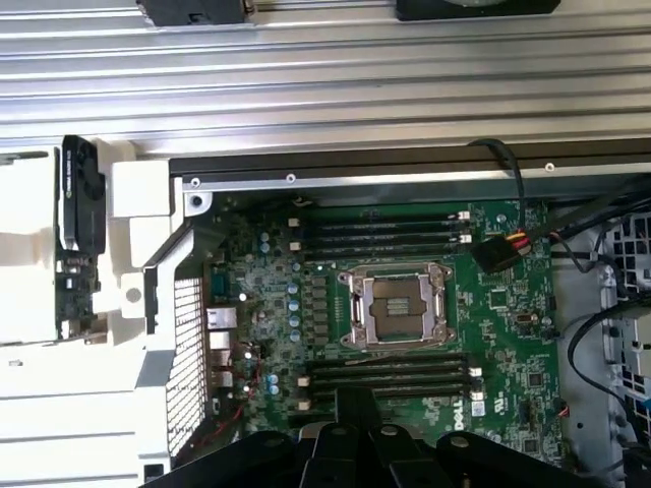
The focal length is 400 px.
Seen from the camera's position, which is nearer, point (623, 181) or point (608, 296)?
point (623, 181)

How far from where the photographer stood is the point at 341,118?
38.8 centimetres

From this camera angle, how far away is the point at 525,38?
15.52 inches

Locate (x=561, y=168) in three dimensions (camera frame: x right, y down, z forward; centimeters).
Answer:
(12.8, -4.4, 21.5)

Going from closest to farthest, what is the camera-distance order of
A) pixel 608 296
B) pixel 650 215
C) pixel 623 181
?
1. pixel 623 181
2. pixel 650 215
3. pixel 608 296

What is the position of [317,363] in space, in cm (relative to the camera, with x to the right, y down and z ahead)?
(-0.6, 10.2, 35.6)

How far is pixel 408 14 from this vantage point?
38.8 cm

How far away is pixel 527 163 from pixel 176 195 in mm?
188

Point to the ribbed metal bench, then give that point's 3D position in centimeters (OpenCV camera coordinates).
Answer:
(356, 92), at (3.1, -15.3, 39.0)

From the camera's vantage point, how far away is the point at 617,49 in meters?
0.39

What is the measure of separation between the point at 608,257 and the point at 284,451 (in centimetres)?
39.4

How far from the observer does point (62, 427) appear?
37.2 centimetres

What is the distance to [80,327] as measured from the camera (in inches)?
12.20

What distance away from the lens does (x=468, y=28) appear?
39.5cm

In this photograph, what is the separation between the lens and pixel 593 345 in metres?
0.37

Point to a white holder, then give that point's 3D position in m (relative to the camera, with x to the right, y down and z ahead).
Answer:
(32, 265), at (-0.264, 0.015, 0.357)

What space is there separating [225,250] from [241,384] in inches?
4.80

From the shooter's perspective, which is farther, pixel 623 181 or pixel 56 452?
pixel 56 452

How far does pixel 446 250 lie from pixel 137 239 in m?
0.26
